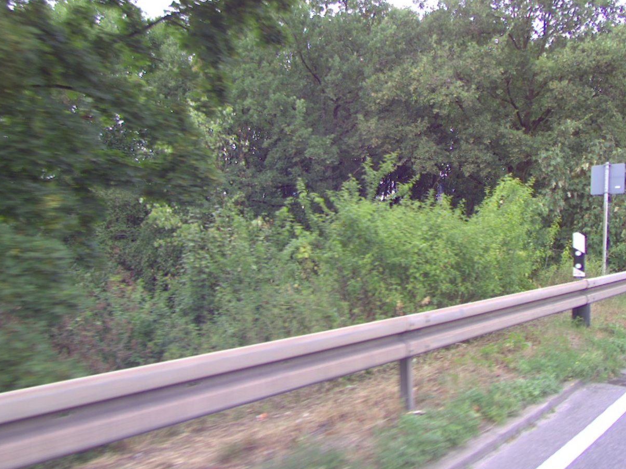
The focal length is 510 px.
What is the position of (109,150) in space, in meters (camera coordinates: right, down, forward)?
(-2.51, -0.99, 6.15)

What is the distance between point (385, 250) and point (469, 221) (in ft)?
7.42

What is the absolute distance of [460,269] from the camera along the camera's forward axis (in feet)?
27.9

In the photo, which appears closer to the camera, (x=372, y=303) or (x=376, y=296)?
(x=376, y=296)

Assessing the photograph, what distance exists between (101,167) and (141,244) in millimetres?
18489

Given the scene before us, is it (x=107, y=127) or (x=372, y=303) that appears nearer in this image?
(x=107, y=127)

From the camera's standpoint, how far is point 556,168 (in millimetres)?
12234

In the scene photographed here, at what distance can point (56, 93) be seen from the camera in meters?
4.88

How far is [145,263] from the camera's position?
2244 centimetres

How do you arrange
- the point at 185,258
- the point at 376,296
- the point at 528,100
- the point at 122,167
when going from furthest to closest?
1. the point at 528,100
2. the point at 185,258
3. the point at 376,296
4. the point at 122,167

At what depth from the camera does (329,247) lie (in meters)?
8.51

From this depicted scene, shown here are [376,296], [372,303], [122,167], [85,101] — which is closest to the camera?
[85,101]

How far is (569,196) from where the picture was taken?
13.2 meters

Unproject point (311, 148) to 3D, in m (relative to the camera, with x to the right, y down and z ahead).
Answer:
(-0.06, -2.45, 15.27)

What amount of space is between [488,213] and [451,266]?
1.35 metres

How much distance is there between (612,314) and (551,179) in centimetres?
554

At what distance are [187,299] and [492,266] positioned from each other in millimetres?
5957

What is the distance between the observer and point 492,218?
929 cm

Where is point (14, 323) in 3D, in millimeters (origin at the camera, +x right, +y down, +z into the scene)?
(-9048, 2605, 15104)

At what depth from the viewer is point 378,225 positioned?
814 cm

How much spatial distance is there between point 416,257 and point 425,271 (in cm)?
48

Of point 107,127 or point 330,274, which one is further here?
point 330,274

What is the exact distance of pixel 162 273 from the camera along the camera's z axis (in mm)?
10628
